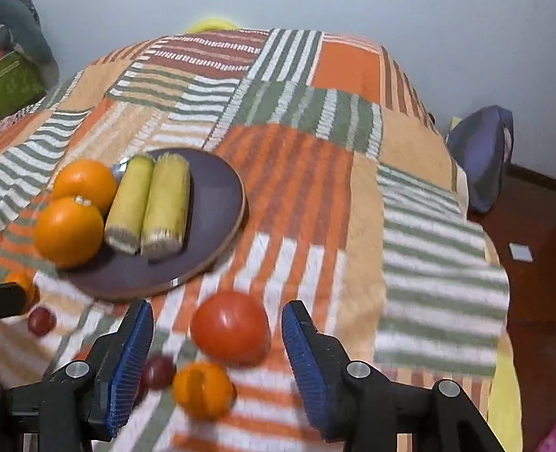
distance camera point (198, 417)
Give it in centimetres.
It's roughly 16.0 cm from the lens.
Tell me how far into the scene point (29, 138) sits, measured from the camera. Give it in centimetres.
Point (29, 138) sits about 38.5 cm away.
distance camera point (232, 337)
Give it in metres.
Point (232, 337) sits about 0.180 m away.
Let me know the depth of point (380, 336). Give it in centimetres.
I'd estimate 21.6 cm.
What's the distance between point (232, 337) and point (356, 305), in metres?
Roughly 0.093 m.
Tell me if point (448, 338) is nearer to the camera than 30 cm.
yes
